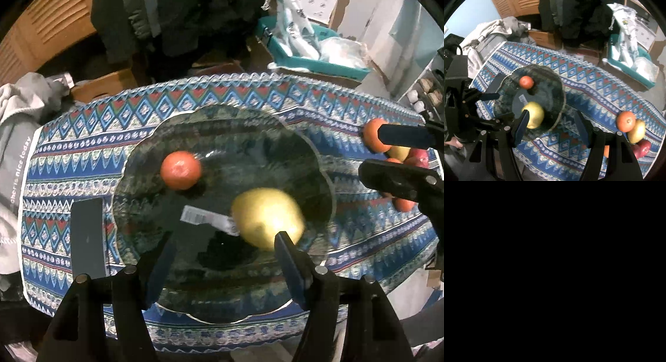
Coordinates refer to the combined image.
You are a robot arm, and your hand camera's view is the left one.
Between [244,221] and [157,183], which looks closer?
[244,221]

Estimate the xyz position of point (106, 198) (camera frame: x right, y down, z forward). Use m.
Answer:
(-0.173, 0.024, 0.230)

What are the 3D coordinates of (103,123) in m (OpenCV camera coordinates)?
(-0.204, -0.100, 0.250)

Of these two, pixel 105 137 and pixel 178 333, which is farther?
pixel 105 137

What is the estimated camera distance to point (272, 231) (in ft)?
0.498

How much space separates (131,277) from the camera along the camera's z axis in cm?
6.5

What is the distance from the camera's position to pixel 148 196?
0.229 meters

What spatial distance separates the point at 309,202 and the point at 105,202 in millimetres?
274

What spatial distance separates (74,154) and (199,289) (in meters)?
0.302

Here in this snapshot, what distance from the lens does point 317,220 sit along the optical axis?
165 mm

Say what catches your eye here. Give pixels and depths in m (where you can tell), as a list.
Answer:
- flat black slab (87,238): 0.199 m
- clear glass bowl (196,110)
- blue patterned cloth (79,152): 0.242 m
- yellow-green pear (265,216): 0.157 m
- barcode label (208,219): 0.218 m
- teal bin (314,62): 0.349 m

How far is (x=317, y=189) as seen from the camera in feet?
0.572

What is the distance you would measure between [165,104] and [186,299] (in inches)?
11.00

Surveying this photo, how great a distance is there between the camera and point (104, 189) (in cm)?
23.4

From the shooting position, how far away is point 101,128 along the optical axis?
24.9 cm

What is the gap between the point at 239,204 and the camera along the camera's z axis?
0.568 ft

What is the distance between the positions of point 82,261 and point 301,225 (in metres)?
0.291
